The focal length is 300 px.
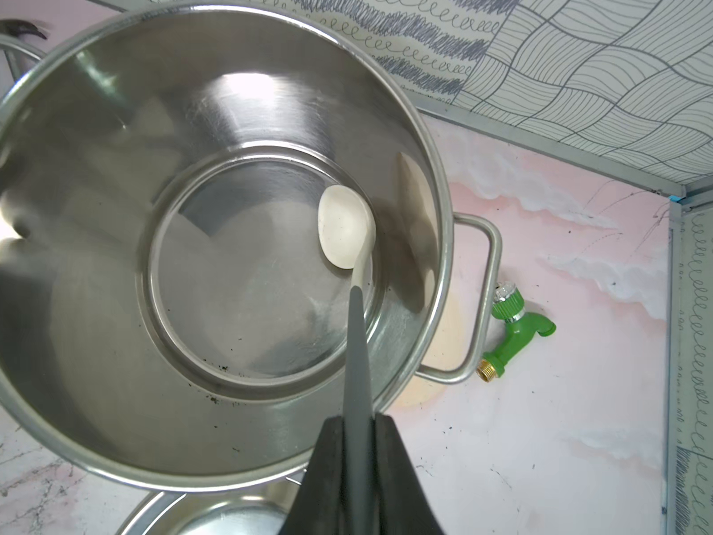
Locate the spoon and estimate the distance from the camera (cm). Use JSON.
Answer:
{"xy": [346, 227], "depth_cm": 29.1}

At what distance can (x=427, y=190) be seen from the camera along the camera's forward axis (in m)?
0.204

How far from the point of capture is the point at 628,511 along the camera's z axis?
351 millimetres

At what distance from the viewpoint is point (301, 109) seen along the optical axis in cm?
26.8

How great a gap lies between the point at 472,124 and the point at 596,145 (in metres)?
0.180

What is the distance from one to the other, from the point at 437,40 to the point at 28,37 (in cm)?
46.0

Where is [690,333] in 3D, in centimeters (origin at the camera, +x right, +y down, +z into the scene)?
(48.2, 8.9, 43.5)

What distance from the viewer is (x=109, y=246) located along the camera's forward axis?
249mm

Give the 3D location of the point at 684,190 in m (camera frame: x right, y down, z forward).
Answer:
(0.497, -0.109, 0.453)

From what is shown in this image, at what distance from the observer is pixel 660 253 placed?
41.1 centimetres

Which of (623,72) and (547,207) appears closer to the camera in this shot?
(623,72)

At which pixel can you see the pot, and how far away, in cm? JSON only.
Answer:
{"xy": [70, 323], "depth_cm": 19.4}

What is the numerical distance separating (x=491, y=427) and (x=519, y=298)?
139 mm

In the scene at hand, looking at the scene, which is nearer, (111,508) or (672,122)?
(111,508)

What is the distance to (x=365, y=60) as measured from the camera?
0.194m

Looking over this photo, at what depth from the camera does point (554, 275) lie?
1.251 ft

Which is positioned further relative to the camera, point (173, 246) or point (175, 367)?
point (173, 246)

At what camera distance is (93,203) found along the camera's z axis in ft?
0.742

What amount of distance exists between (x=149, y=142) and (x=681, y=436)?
2.363 feet
